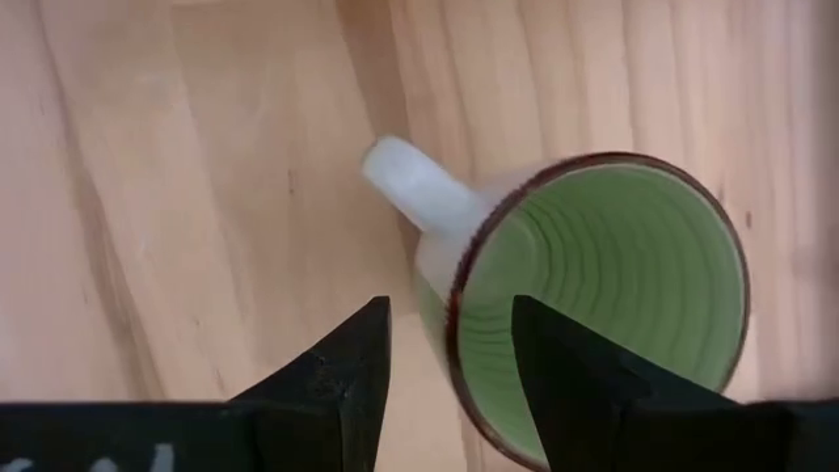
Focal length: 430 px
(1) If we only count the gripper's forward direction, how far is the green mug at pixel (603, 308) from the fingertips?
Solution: roughly 44 millimeters
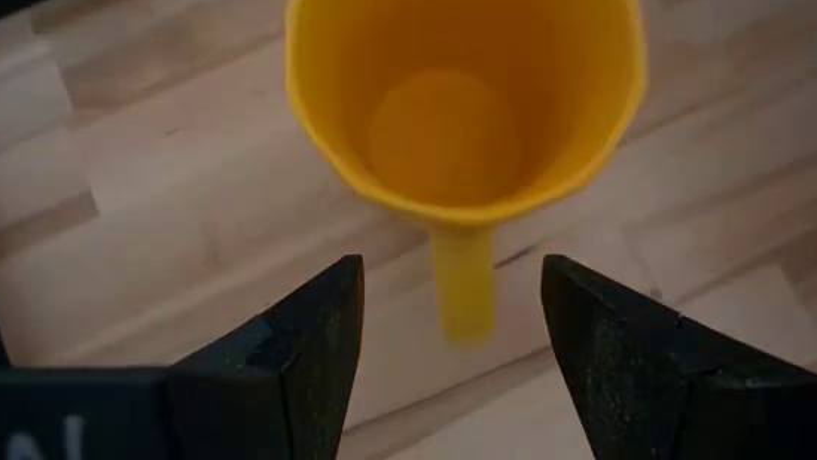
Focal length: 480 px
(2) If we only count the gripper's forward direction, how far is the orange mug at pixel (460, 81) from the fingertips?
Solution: roughly 111 millimeters
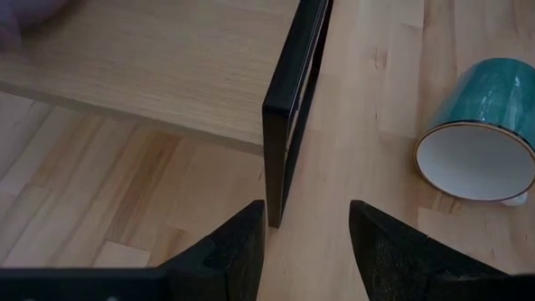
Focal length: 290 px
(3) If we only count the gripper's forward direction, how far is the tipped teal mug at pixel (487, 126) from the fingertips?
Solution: roughly 125 millimeters
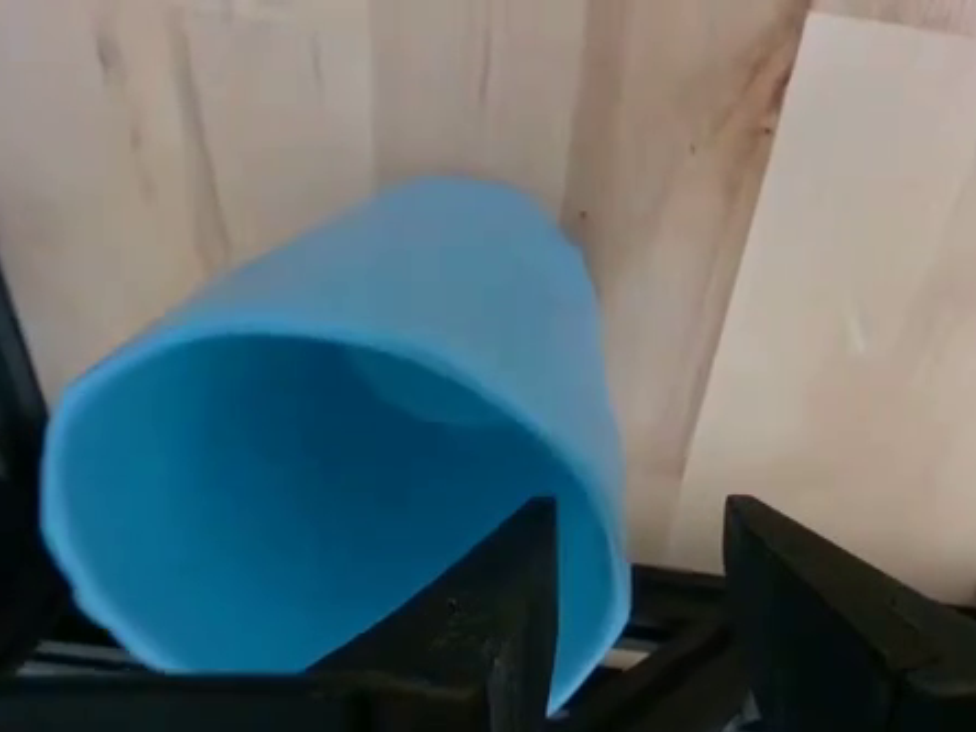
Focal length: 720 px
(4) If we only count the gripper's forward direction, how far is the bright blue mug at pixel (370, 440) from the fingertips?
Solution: roughly 68 millimeters
